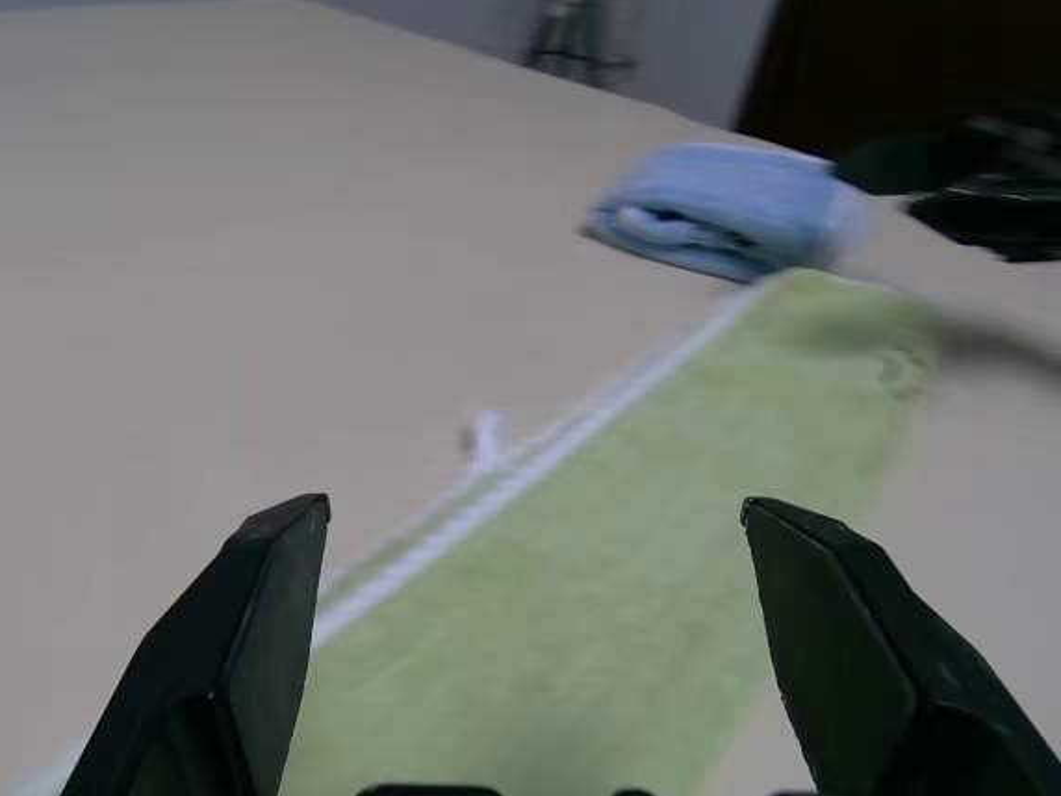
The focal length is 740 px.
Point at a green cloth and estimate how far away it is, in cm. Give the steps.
Position in the image: (614, 605)
Edges: (486, 472), (704, 782)
Size in the image = √((704 − 486)² + (782 − 472)²) = 379 px
Real size ≈ 13.8 cm
Depth = focal length × real size ÷ size in the image = 740 × 13.8 ÷ 379 = 26.9 cm
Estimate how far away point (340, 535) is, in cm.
27.3
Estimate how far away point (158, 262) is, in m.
0.42
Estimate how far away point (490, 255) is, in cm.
47.7
